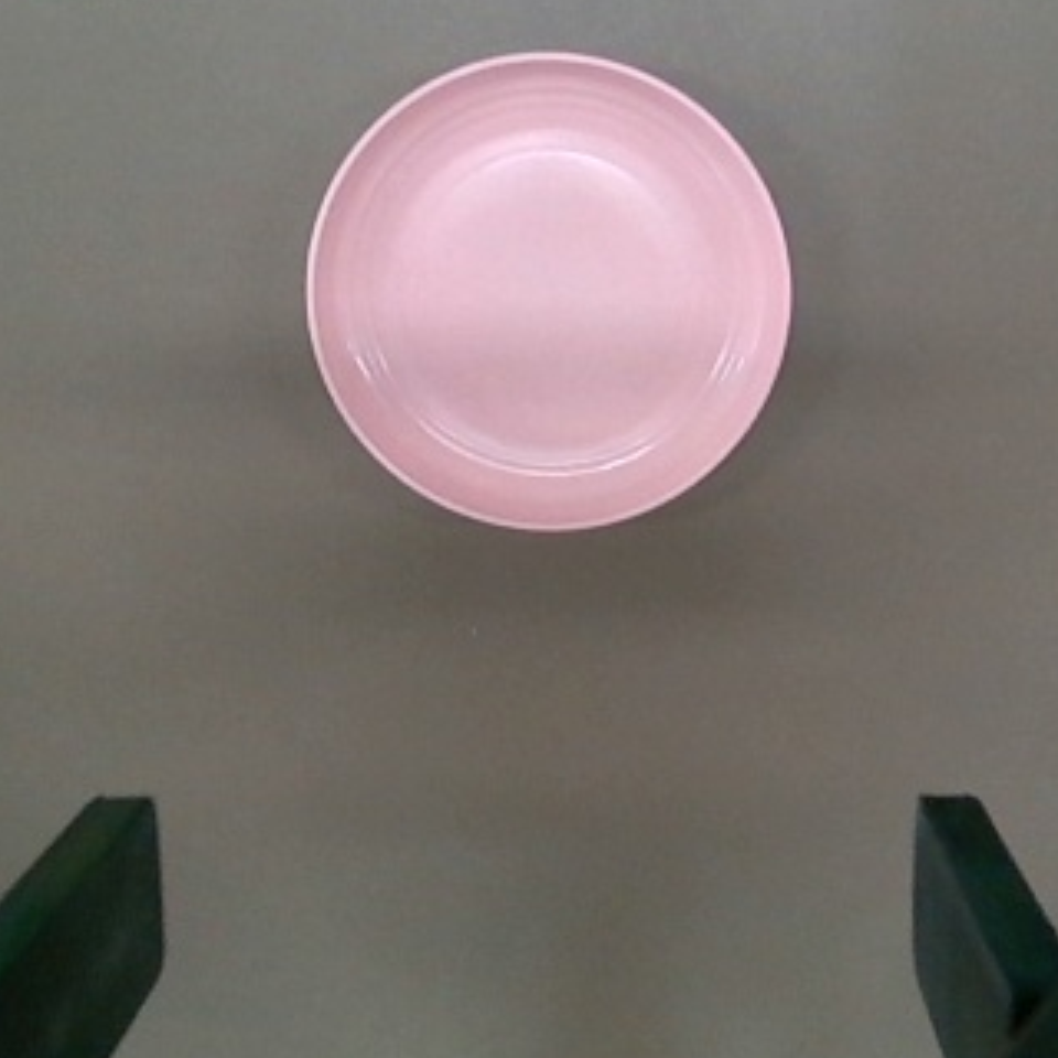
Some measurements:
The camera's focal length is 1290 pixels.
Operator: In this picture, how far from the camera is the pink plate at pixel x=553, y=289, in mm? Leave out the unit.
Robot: 550
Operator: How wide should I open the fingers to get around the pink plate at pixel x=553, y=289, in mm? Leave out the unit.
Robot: 199
